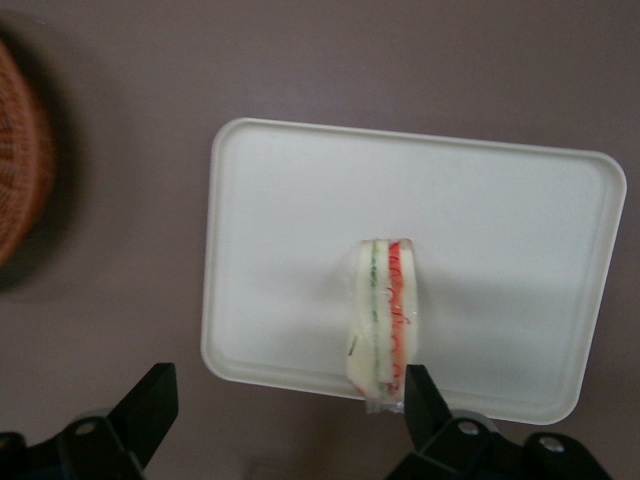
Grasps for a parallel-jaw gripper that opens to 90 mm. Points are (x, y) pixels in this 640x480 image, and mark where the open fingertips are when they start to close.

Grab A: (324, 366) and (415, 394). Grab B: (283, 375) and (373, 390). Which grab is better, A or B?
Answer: A

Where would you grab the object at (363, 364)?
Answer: [[345, 345], [424, 358]]

